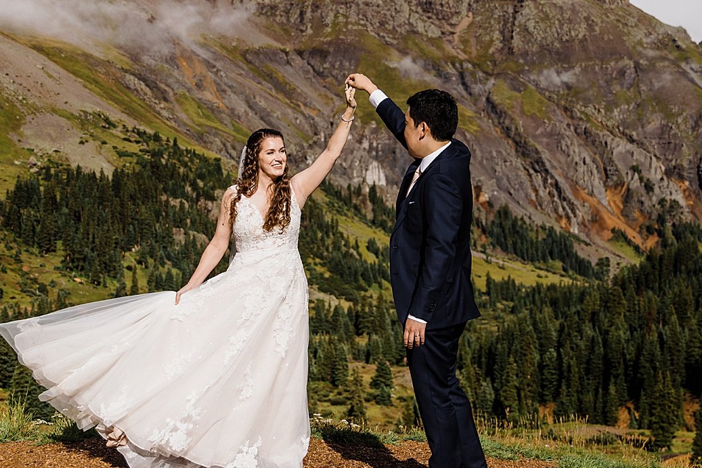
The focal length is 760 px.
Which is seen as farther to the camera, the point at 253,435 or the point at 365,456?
the point at 365,456

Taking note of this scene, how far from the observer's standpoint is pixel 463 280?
32.2 ft

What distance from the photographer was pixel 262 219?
37.8 ft

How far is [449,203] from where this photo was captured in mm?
9406

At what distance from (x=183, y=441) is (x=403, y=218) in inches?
169

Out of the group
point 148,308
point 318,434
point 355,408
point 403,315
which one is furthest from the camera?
point 355,408

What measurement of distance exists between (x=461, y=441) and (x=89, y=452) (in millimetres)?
5815

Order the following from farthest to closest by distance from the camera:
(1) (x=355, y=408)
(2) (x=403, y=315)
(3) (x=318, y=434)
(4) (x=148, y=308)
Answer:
1. (1) (x=355, y=408)
2. (3) (x=318, y=434)
3. (4) (x=148, y=308)
4. (2) (x=403, y=315)

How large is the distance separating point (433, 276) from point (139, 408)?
4.61m

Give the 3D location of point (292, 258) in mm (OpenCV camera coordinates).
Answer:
(-887, 368, 11646)

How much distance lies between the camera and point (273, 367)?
36.5 ft

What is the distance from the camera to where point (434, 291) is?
9.36m

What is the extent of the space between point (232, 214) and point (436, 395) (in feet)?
13.6

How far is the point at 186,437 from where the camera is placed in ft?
34.8

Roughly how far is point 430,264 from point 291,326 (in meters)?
2.95

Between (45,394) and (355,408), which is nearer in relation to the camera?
(45,394)

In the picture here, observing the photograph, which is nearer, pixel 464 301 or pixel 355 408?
pixel 464 301

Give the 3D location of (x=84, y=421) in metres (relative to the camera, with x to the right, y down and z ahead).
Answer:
(-3.83, 2.70, 11.16)

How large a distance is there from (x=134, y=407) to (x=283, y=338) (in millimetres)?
2274

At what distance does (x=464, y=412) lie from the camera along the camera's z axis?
10.0 meters

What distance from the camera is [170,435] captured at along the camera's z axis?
10.6 meters

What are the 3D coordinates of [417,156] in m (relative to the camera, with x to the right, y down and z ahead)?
(0.89, -1.04, 10.09)

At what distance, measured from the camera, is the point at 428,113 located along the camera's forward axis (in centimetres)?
963
